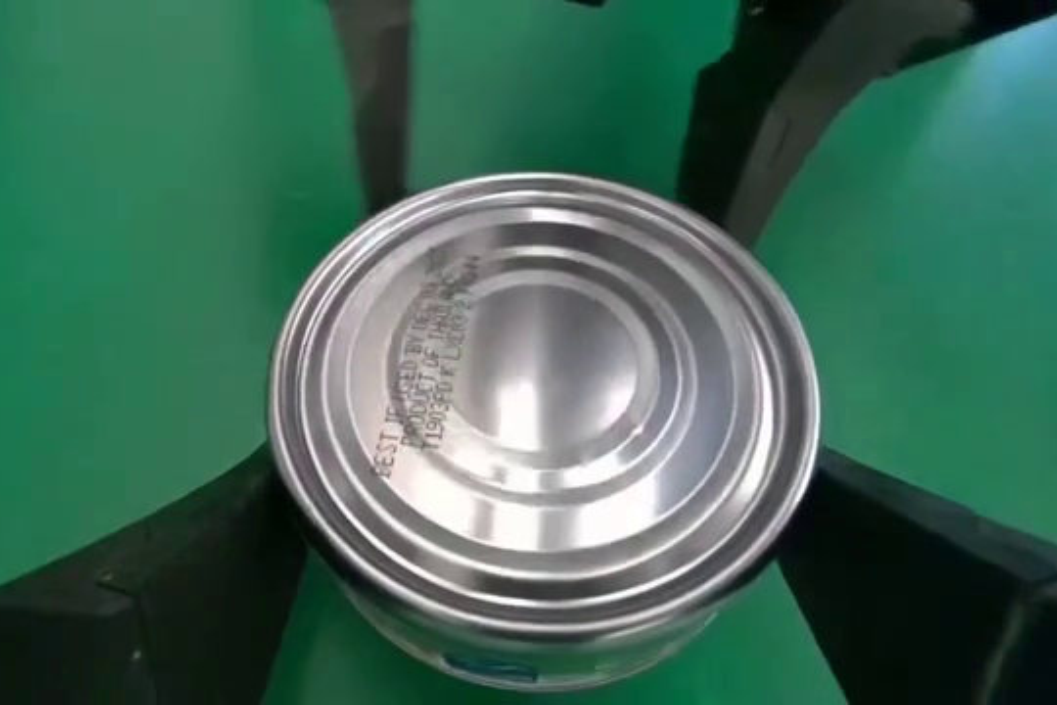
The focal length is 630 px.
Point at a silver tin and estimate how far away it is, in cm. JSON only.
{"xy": [545, 380], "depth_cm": 9.5}
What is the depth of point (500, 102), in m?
0.201
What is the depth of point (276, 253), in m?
0.155
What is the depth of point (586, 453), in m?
0.089
